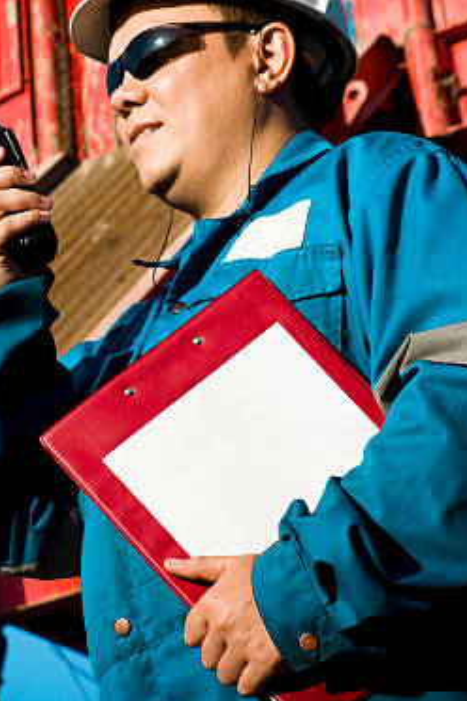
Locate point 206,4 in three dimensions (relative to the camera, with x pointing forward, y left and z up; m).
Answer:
(2.69, 0.06, 0.74)

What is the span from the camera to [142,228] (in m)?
5.87

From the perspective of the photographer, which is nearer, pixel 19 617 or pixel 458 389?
pixel 458 389

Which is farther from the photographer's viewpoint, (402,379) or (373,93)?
(373,93)

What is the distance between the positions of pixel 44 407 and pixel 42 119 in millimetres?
5547

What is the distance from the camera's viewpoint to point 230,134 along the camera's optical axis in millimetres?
2596

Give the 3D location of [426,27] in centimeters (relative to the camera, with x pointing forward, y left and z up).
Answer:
(646, -99, 166)

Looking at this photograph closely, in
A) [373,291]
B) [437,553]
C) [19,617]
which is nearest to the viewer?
[437,553]

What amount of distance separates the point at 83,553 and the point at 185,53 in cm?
106

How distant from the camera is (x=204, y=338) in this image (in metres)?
1.99

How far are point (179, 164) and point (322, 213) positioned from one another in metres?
0.52

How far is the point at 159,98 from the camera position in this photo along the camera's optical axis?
8.52 ft

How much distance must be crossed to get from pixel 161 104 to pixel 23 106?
5411 mm

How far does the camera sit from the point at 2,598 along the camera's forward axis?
5.79m

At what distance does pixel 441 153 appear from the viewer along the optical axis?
2.06 m

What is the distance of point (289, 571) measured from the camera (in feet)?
5.27

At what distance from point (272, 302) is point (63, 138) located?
5756 millimetres

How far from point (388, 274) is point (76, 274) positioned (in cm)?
374

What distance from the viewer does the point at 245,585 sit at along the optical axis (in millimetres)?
1668

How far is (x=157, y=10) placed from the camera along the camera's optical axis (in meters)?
2.73

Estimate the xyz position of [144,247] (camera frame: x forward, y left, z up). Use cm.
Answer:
(554, 39, 45)

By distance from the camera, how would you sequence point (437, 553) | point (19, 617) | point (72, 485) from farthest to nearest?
point (19, 617), point (72, 485), point (437, 553)
